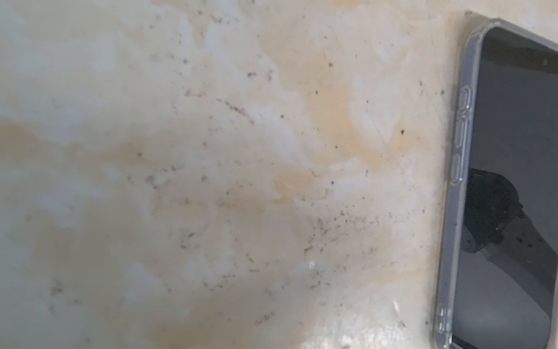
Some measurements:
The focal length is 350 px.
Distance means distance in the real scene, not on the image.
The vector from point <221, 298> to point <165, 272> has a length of 19mm.
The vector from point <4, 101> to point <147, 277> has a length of 57mm.
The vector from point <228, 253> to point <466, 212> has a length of 103mm.
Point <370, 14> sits 136mm from the camera.
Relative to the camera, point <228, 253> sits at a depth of 118mm.
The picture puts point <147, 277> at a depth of 112mm.
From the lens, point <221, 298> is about 117mm away.
